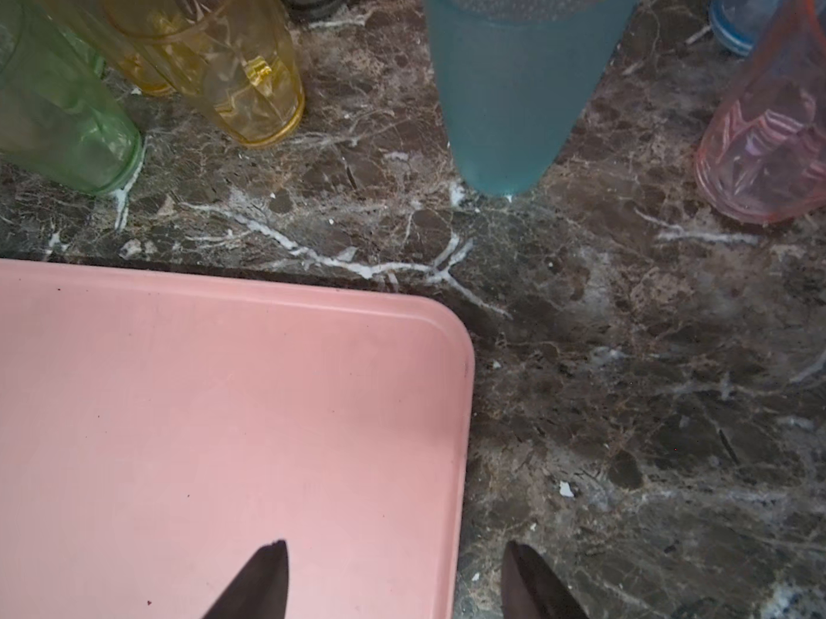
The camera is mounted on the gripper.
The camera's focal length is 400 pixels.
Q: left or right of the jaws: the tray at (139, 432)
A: left
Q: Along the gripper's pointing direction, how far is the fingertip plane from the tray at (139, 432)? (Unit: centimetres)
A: 13.6
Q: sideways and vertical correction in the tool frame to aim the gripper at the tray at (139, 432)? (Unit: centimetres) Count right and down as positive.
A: -15.4, 7.1
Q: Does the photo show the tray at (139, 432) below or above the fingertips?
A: above
